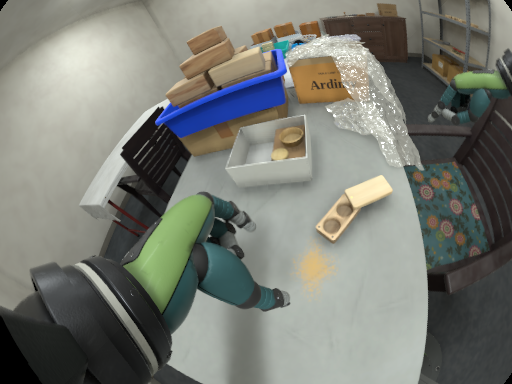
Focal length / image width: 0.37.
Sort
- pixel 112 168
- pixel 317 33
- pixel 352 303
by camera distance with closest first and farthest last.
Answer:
pixel 352 303
pixel 112 168
pixel 317 33

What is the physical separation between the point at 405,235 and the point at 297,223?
0.234 metres

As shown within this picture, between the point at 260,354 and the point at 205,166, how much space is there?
577 millimetres

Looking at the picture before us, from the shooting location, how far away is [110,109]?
6.346 ft

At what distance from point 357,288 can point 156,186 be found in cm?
131.1

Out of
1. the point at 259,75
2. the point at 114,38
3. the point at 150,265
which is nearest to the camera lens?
the point at 150,265

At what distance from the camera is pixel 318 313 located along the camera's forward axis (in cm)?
27.3

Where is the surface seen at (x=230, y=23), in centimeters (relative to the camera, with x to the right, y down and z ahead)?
(-45.6, -301.3, 241.0)

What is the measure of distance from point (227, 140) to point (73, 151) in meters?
2.304

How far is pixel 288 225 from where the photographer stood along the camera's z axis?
1.313ft

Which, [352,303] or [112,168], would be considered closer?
[352,303]

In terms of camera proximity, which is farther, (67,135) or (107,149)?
(107,149)

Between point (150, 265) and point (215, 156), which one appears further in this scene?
point (215, 156)

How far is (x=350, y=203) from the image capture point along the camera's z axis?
13.49 inches

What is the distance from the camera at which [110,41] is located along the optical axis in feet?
5.343

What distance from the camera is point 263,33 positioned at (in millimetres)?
1326

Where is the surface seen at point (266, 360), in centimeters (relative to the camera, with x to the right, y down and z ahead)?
(1.9, 30.6, 24.7)

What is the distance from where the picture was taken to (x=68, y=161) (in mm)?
1428

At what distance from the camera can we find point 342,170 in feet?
1.402

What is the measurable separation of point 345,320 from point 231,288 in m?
0.282

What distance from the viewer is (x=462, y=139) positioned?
36.78 inches

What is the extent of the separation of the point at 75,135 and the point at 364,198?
2.783 m

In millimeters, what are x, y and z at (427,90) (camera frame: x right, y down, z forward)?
(2147, -1270, 1416)
